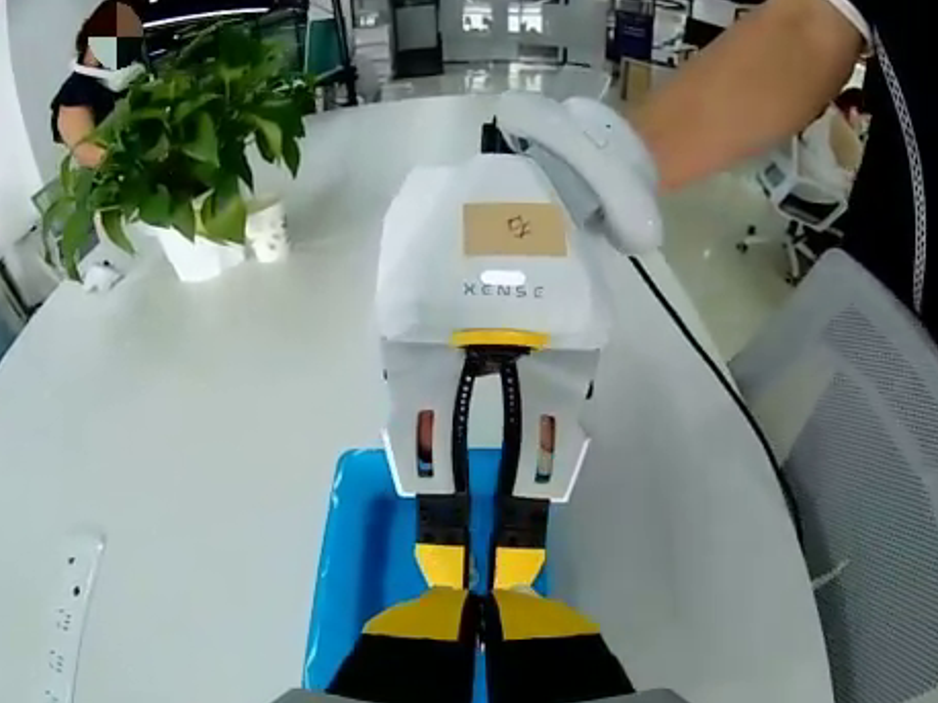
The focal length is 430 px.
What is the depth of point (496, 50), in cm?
438.1
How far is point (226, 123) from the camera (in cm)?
36.1
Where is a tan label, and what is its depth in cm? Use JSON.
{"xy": [498, 228], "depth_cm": 10.1}
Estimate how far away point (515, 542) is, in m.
0.169
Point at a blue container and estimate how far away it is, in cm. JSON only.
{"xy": [371, 572], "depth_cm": 25.4}
